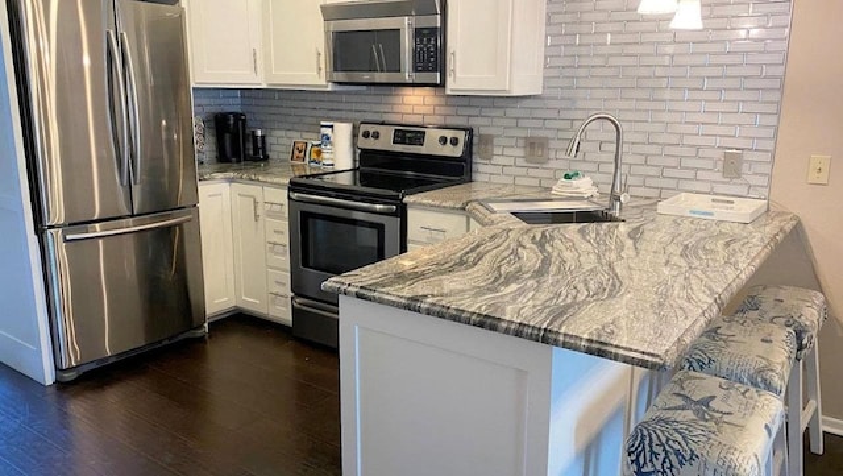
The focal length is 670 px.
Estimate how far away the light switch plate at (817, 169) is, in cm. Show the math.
Endpoints: (819, 155), (819, 185)
Physical size ≈ 11.9 cm
Size in the image = 185 − 155 = 30 px
Distance = focal length × physical size / size in the image = 670 × 11.9 / 30 = 265.8 cm
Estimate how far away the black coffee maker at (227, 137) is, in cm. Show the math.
Endpoints: (229, 112), (230, 163)
Physical size ≈ 32.6 cm
Size in the image = √((230 − 229)² + (163 − 112)²) = 51 px
Distance = focal length × physical size / size in the image = 670 × 32.6 / 51 = 428.3 cm
